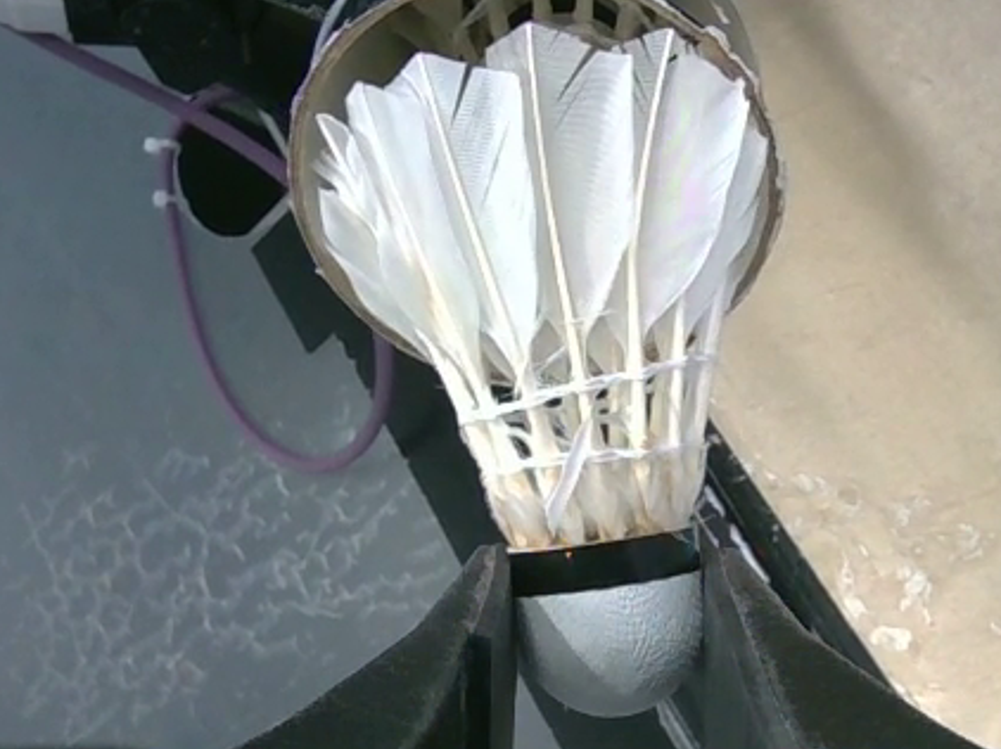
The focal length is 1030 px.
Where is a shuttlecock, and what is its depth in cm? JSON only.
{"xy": [539, 171], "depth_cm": 12.0}
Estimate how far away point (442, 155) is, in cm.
12.2
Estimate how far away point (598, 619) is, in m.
0.129
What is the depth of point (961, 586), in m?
0.362
